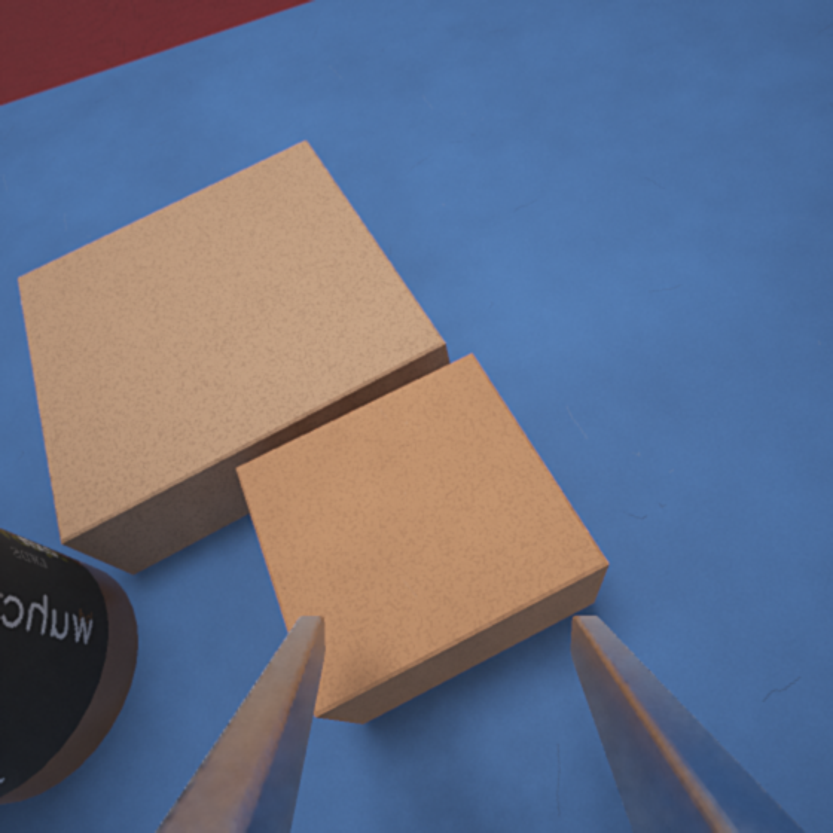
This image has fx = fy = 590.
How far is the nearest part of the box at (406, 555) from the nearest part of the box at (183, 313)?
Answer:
Approx. 1 cm
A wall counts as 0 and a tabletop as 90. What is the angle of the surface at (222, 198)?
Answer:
Approx. 90 deg
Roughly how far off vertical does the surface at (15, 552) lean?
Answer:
Approx. 0 deg
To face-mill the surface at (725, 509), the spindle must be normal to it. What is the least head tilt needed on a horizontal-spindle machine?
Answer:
Approx. 90 deg
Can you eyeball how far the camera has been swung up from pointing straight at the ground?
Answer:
Approx. 31 deg
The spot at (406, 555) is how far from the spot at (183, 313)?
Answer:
Approx. 12 cm
